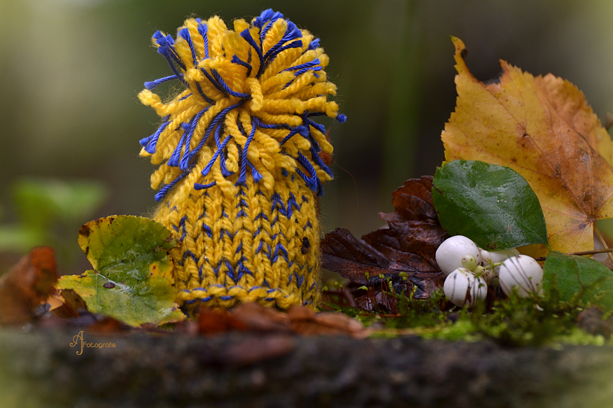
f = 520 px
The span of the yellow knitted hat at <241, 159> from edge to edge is 5.9 centimeters.
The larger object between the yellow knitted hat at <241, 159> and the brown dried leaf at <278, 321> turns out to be the yellow knitted hat.
